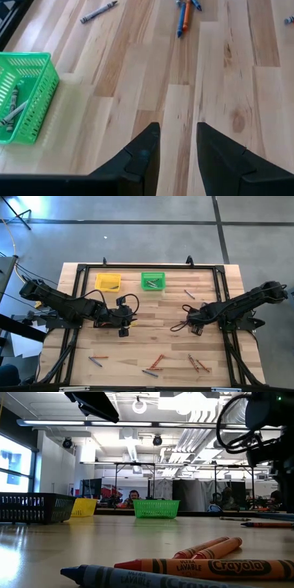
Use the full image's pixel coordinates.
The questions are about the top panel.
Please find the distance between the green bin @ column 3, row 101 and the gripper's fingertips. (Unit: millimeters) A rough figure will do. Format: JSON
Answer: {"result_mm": 391}
